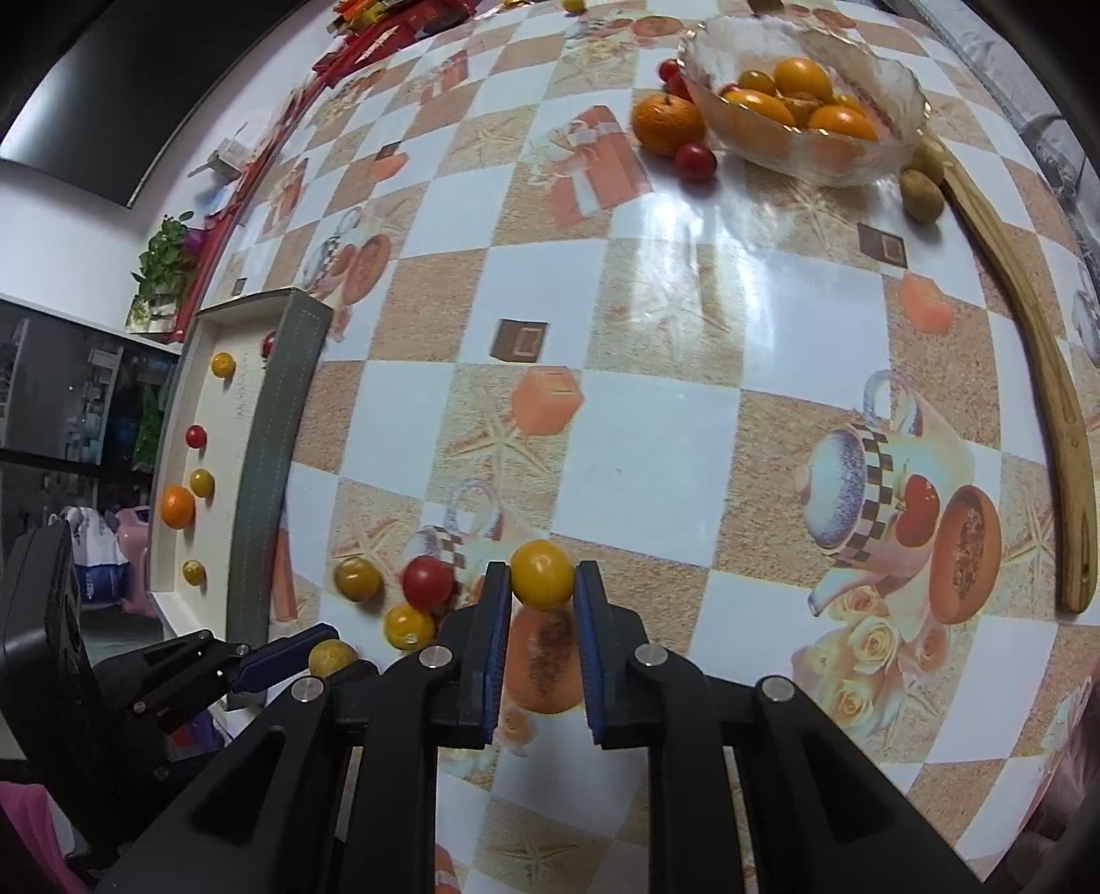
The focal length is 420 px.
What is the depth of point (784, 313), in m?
0.14
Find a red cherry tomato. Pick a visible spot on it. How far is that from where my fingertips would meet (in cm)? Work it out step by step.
Where the fingertips would meet: pixel (543, 586), depth ≈ 12.9 cm
Red cherry tomato: pixel (425, 578), depth ≈ 16.5 cm
Forward = object depth - fingertip depth = 16.5 - 12.9 = 3.6 cm
Right of the fingertips ≈ -4.8 cm
Down from the fingertips ≈ 0.8 cm
Total distance = √(forward² + right² + down²) = √(3.6² + (-4.8)² + 0.8²) = 6.1 cm
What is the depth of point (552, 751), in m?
0.15
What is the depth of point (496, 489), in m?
0.18
